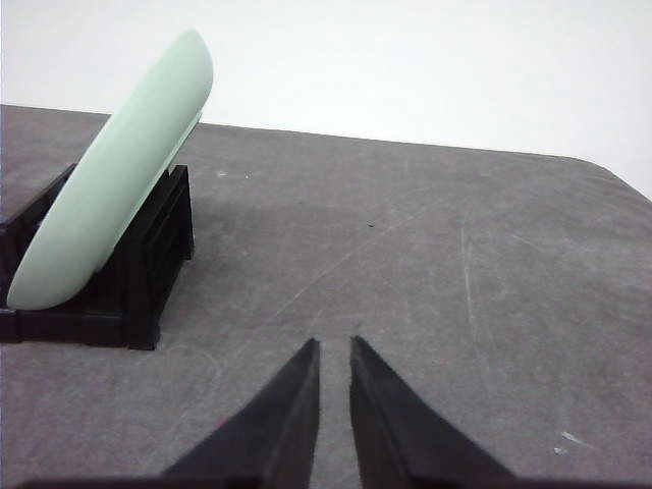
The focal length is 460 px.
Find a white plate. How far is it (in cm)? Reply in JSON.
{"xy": [123, 163], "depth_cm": 21.2}
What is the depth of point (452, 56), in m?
0.657
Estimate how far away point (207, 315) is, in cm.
32.4
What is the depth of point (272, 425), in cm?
8.0
